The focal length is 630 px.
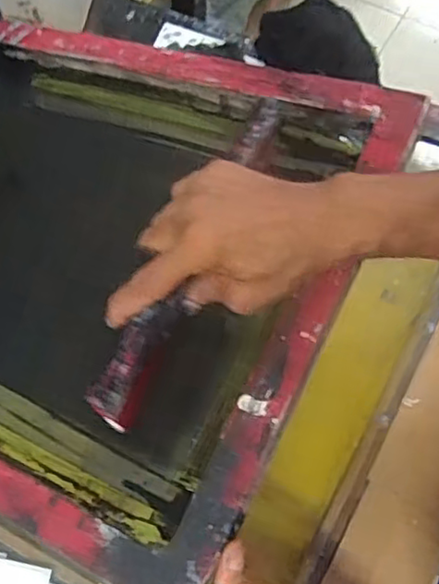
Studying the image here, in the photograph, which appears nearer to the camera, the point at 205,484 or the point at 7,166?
the point at 205,484

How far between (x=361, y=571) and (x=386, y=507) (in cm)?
5.5

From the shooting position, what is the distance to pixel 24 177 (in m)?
0.569

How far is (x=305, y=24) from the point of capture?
0.599 m

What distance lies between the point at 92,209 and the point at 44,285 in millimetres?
79

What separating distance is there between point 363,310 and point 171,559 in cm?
34.5

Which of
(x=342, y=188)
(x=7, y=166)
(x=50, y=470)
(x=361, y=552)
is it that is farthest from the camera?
(x=7, y=166)

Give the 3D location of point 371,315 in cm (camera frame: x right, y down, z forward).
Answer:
(14.4, 2.4, 63.4)

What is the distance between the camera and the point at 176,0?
36.56 inches

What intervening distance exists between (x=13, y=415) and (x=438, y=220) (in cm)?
32.6

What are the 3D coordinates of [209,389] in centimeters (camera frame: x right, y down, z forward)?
(-0.9, 7.2, 45.9)

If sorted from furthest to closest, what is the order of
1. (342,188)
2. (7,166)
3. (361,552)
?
(7,166), (361,552), (342,188)

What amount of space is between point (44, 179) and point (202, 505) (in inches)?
13.18

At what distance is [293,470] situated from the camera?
1.934ft

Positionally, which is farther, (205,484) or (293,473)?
(293,473)

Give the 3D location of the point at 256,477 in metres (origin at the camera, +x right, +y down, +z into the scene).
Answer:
(0.021, 0.115, 0.389)

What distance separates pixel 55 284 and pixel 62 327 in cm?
4.0

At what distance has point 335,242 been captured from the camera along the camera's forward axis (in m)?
0.375

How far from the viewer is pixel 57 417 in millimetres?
462

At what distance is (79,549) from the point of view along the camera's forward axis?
15.01 inches

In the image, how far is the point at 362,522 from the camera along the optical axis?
1.721 ft

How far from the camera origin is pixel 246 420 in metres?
0.404
